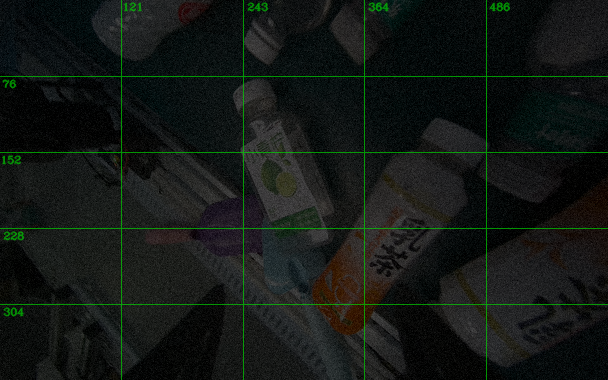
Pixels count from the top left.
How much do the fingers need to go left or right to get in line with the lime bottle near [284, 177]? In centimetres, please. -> 1.8 to the left
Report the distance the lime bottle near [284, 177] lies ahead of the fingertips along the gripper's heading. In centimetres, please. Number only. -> 11.9
